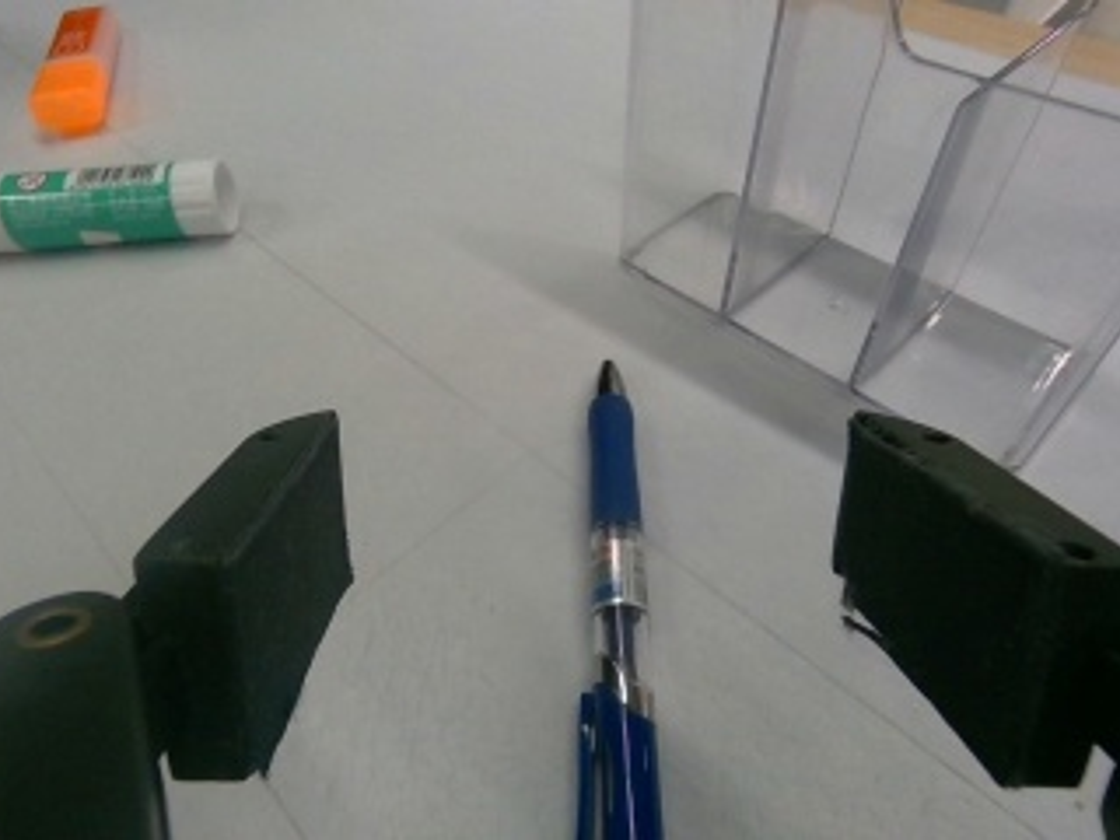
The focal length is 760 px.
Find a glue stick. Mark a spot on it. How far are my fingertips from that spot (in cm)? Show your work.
Where the fingertips would meet: at (583, 463), depth ≈ 11.2 cm
Glue stick: at (141, 201), depth ≈ 24.9 cm
Forward = object depth − fingertip depth = 24.9 − 11.2 = 13.7 cm
Right of the fingertips ≈ -13.4 cm
Down from the fingertips ≈ -7.8 cm
Distance = √(forward² + right² + down²) = √(13.7² + (-13.4)² + (-7.8)²) = 20.7 cm
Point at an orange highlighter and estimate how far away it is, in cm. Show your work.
Location: (75, 82)
Opposite edges: (42, 64), (111, 76)
Span in the image = √((111 − 42)² + (76 − 64)²) = 70 px
True span ≈ 3.1 cm
Depth = focal length × true span / span in the image = 760 × 3.1 / 70 = 33.7 cm
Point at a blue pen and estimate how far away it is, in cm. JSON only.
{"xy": [614, 747], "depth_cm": 14.2}
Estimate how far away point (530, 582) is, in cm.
17.1
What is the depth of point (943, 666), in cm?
8.1
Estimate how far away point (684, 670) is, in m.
0.16
